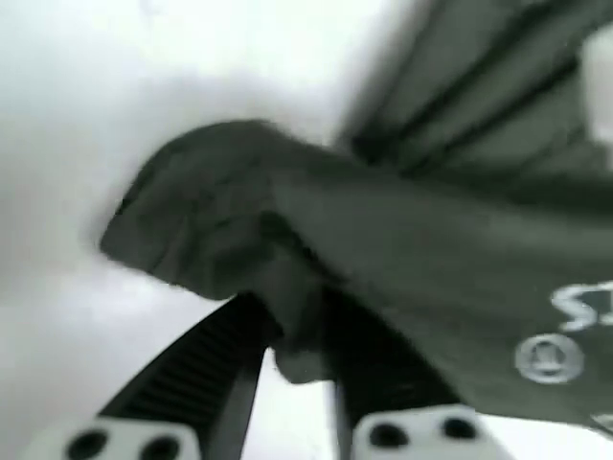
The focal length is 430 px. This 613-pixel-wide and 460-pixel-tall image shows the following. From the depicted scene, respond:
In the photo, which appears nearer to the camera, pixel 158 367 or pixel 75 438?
pixel 75 438

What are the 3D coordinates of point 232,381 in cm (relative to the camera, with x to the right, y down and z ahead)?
(-1.6, 3.2, 9.2)

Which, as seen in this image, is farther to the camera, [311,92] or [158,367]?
[311,92]

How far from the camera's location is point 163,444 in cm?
7.2

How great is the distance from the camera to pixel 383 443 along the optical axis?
75 millimetres

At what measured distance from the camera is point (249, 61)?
11.6cm

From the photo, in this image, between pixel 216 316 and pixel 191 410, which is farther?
pixel 216 316

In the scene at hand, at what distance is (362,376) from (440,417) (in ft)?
0.06

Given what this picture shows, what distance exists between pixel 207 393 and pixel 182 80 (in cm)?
7.9

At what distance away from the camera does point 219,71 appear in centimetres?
11.6

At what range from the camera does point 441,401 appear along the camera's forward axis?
0.08 m

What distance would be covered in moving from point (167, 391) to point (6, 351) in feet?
0.33

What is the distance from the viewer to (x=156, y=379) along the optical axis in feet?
0.29

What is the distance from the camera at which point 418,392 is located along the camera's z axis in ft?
0.28

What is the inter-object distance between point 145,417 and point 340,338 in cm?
4.8

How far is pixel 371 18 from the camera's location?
115mm

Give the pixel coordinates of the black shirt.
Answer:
(402, 249)

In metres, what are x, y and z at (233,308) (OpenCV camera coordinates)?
(-0.020, 0.021, 0.118)
